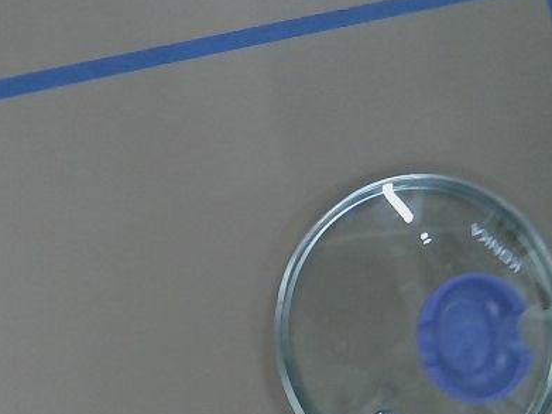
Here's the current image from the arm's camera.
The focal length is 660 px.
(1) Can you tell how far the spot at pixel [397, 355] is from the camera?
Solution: Around 0.371 m.
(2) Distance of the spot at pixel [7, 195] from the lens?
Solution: It's roughly 0.327 m from the lens.
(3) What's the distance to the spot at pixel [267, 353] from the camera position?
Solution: Estimated at 0.353 m.
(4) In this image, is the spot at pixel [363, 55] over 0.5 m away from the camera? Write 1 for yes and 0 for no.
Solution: 0
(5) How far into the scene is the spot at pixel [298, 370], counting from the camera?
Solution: Close to 0.356 m.
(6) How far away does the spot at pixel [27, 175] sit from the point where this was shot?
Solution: 0.331 m or so.
